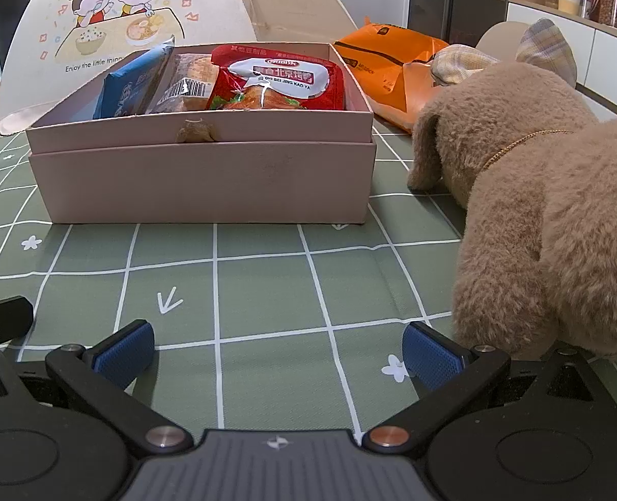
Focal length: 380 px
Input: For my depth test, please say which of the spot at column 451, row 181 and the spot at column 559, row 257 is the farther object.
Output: spot at column 451, row 181
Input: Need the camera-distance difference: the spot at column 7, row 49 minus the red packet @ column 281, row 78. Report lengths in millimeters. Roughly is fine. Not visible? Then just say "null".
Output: 1980
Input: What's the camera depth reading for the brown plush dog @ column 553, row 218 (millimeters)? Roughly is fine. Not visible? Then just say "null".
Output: 101
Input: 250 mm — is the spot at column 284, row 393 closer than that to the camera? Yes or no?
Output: yes
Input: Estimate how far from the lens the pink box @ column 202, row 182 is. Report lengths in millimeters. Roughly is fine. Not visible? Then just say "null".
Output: 197
